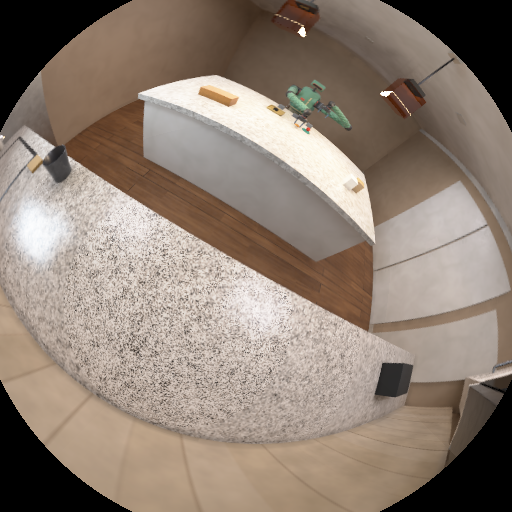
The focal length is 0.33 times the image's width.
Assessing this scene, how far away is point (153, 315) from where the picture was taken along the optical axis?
0.477 m

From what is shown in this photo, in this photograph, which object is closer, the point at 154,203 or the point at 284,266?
the point at 154,203

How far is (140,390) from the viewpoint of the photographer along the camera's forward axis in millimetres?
358

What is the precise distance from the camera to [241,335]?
1.933 ft

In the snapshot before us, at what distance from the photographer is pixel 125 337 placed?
0.406 meters

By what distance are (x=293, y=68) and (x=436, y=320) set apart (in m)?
6.732

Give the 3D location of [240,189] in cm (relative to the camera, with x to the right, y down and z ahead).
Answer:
(-15.2, -65.4, 159.4)

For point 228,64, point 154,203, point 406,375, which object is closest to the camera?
point 406,375

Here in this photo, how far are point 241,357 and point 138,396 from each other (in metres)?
0.423

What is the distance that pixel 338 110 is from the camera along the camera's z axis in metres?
1.409

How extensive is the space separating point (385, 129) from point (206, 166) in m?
5.764

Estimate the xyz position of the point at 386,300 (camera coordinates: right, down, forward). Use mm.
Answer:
(2313, 789, 2349)

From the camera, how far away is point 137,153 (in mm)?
1553

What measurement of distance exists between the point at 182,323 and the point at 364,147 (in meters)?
6.543

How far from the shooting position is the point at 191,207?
169.1 cm

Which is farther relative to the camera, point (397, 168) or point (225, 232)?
point (397, 168)

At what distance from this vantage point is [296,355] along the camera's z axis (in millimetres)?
656

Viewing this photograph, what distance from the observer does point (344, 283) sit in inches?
94.58

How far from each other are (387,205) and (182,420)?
4976mm

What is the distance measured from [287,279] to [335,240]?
2.298ft

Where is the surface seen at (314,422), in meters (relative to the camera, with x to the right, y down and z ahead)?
(0.311, 0.885, 0.563)

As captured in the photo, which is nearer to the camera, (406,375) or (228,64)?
(406,375)

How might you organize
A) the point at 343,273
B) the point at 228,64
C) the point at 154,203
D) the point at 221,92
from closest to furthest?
the point at 221,92 → the point at 154,203 → the point at 343,273 → the point at 228,64
